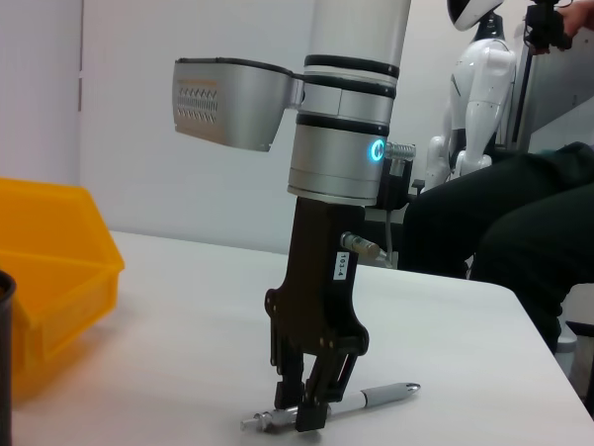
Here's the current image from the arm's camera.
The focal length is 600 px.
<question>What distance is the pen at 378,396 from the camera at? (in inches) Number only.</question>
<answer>17.3</answer>
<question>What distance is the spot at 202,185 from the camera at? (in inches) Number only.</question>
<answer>32.3</answer>
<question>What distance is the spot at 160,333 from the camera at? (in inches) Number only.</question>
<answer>20.6</answer>
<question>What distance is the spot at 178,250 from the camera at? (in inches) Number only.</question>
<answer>30.6</answer>
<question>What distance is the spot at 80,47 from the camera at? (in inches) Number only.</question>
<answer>31.7</answer>
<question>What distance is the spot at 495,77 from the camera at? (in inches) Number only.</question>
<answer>69.8</answer>
